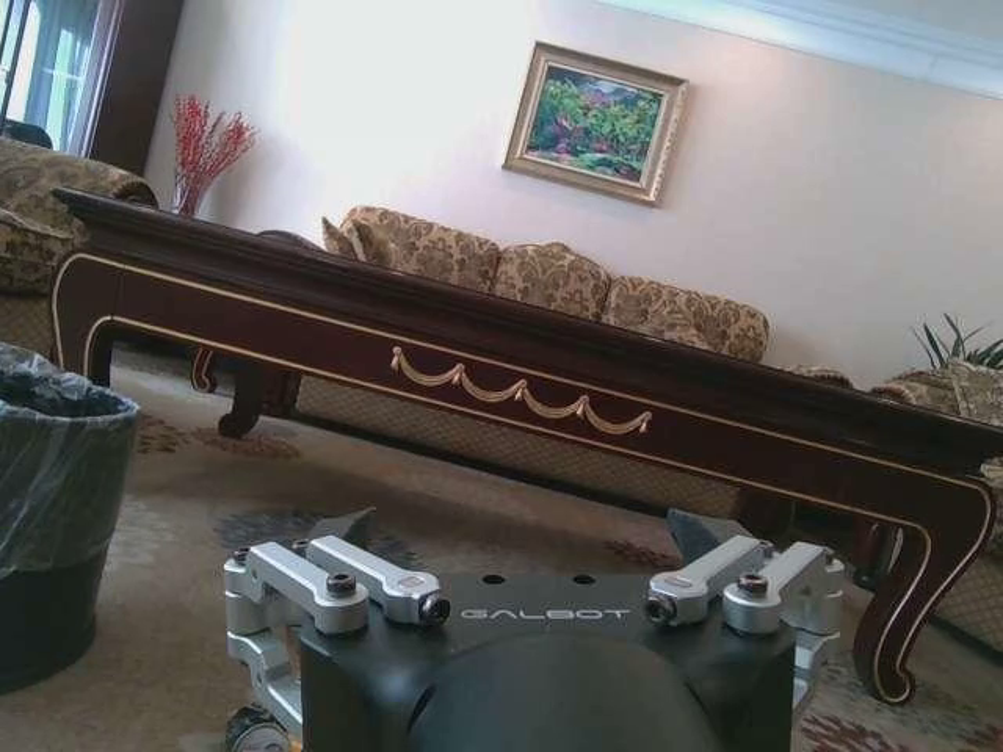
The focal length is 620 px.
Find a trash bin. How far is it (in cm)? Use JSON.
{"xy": [68, 430], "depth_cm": 54.4}
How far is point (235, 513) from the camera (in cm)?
116.0
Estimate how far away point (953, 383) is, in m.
1.856
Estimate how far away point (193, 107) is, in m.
2.842
